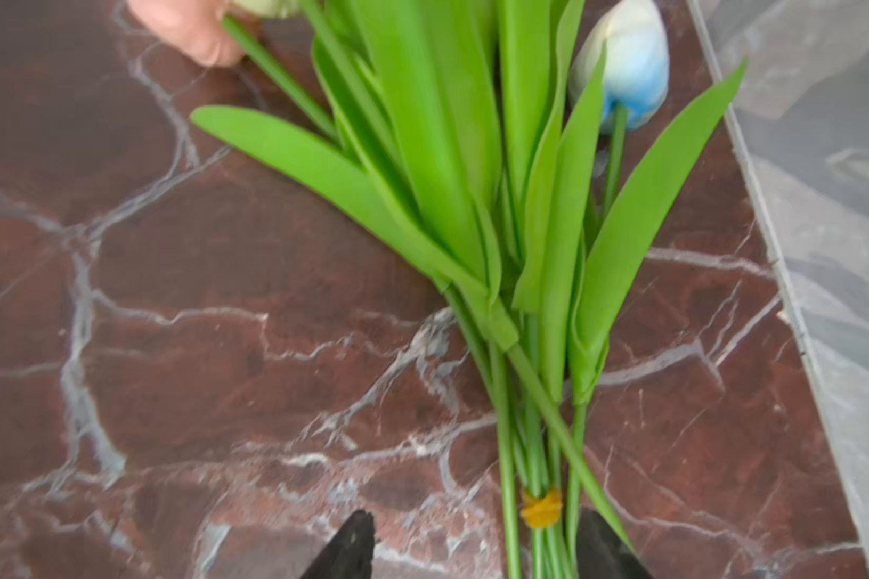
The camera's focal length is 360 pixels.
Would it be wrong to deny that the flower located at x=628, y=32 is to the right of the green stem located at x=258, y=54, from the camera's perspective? Yes.
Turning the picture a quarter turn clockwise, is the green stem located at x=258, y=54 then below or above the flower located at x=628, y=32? Above.
